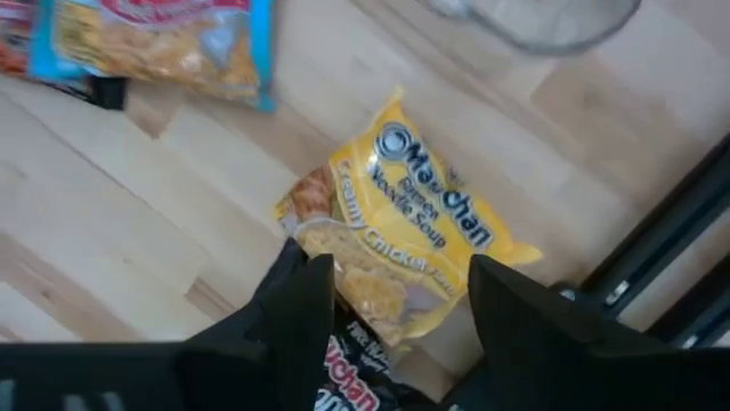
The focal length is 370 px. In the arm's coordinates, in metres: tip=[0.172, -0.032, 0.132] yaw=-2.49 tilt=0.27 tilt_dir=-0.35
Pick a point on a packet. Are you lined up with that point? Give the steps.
Packet: pixel (383, 209)
Where the gripper would land: (417, 220)
Error right in the image ≈ -0.019 m
Error up in the image ≈ 0.005 m
Image right, in the arm's axes = (cos(yaw), sin(yaw)) = (cos(-2.49), sin(-2.49)) = (-0.795, -0.606)
Image up, in the arm's axes = (-sin(yaw), cos(yaw)) = (0.606, -0.795)
Move = error right × image right + error up × image up = -0.019 × (-0.795, -0.606) + 0.005 × (0.606, -0.795) = (0.018, 0.008) m
New position = tip + move = (0.172, -0.032) + (0.018, 0.008) = (0.190, -0.024) m
Length of the move = √(0.018² + 0.008²) = 0.01970 m
Lined up (within 0.02 m)? 0.01970 < 0.02, so yes
